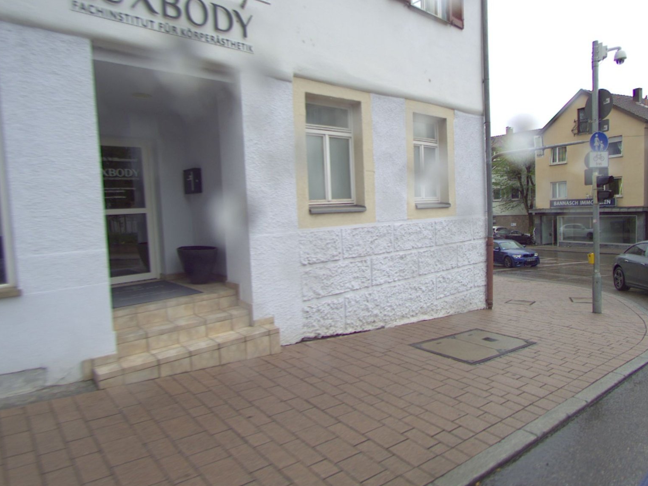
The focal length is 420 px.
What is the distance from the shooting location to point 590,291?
11.2 m

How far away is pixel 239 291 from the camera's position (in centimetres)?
521

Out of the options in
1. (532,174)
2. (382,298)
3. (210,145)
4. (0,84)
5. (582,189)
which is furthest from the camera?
(532,174)

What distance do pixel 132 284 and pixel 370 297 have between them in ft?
10.9

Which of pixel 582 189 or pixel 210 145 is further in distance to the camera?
pixel 582 189

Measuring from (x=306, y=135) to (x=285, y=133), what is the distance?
0.95 feet

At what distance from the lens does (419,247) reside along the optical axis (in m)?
6.86

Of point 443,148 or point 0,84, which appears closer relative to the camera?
point 0,84

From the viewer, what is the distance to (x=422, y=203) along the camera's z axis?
704cm

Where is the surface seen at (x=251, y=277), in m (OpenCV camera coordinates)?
(-0.84, 0.39, 4.98)

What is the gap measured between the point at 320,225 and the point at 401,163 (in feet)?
6.10

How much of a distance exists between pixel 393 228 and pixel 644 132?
1179 inches

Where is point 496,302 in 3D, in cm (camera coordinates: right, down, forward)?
(389, 129, 936)

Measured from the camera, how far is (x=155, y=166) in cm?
633

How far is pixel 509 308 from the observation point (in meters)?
8.04

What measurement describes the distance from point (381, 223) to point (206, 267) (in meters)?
2.56

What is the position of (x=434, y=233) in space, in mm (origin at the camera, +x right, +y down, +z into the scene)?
(1873, -160, 7055)

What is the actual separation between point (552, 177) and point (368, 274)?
33402 mm

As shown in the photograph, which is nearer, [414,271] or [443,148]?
[414,271]

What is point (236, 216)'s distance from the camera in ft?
16.8

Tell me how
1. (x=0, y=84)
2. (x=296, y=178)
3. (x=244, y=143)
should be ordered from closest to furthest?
(x=0, y=84)
(x=244, y=143)
(x=296, y=178)

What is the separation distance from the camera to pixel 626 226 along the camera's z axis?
3180cm

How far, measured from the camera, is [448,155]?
728cm
